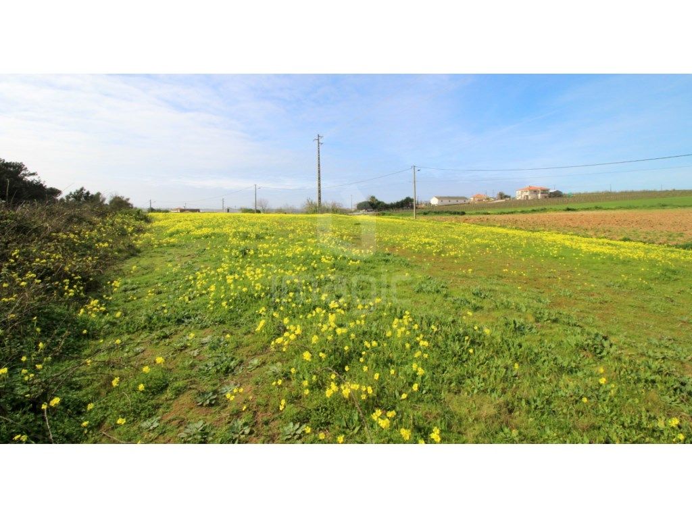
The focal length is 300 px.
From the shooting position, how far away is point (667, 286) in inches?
346

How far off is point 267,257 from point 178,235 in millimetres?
8464

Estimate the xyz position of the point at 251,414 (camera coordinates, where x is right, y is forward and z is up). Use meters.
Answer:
(-1.03, 3.22, -1.68)

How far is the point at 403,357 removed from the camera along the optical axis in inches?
159

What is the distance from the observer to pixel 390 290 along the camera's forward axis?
675 cm

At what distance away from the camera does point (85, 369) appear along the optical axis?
13.4ft

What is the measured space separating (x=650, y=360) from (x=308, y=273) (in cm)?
642

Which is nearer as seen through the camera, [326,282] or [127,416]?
[127,416]

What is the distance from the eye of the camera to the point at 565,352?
4367mm

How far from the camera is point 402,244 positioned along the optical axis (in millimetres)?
14344

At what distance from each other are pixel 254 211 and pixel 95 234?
42.1m

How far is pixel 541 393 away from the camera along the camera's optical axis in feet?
11.3

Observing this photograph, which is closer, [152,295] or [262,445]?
[262,445]

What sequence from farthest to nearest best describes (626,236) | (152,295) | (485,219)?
(485,219), (626,236), (152,295)

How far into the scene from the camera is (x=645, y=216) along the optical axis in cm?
3669

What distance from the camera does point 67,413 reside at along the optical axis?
331 centimetres

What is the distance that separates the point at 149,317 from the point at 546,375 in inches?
257

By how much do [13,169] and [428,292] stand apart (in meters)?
25.4

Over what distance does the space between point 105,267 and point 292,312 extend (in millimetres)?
7051

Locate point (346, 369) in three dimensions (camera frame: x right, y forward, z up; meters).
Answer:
(0.00, 3.75, -1.39)

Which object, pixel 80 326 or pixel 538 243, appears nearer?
pixel 80 326

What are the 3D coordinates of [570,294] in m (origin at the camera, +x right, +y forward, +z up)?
(5.62, 7.47, -0.87)

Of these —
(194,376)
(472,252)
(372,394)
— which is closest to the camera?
(372,394)
